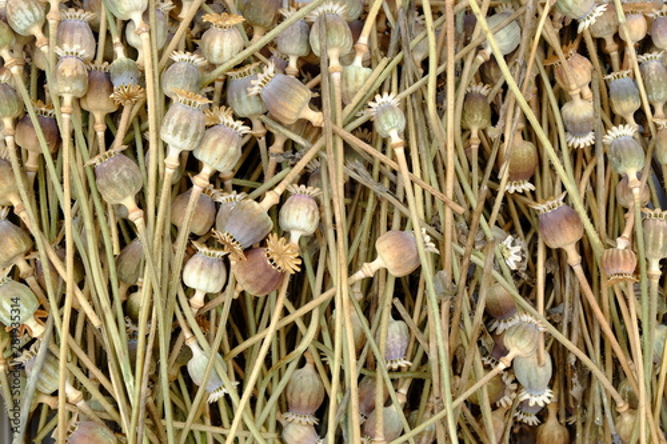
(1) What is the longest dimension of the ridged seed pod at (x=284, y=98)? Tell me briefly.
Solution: Around 5.2 centimeters long.
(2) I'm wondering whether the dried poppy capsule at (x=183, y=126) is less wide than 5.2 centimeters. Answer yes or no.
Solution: yes
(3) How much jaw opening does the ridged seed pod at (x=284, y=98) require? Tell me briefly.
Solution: Around 2.8 centimeters across.
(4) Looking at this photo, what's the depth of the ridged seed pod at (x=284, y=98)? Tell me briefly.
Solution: 65.3 centimeters or so.
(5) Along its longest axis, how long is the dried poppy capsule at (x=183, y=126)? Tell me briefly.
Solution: I'd say 5.3 centimeters.
